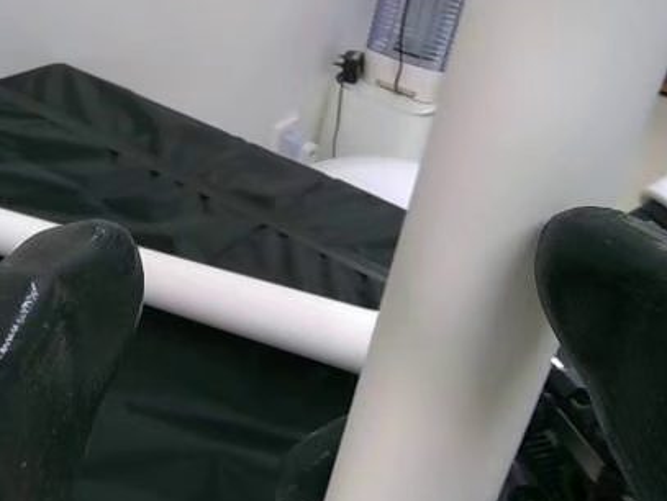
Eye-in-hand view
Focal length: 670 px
**Distance from camera to the loose white tube at (x=243, y=308): does it exceed 6 inches?**
yes

**Compute the depth of the surface at (x=410, y=46) in camera coordinates.**
Around 42.9 inches.

**Is the surface at (x=25, y=213) out past 10 inches from the camera?**
yes

**How far off is the surface at (x=385, y=477) from whoever took this picture?**
The depth is 4.8 inches.

**Verify: the surface at (x=167, y=321) has smaller depth from the camera than the surface at (x=241, y=451).**
no

**Now find how far the surface at (x=241, y=451) is from the loose white tube at (x=243, y=308).**
Around 3.4 inches, point to point.

**Can you measure the surface at (x=385, y=477) to the surface at (x=25, y=213)?**
14.6 inches or so.

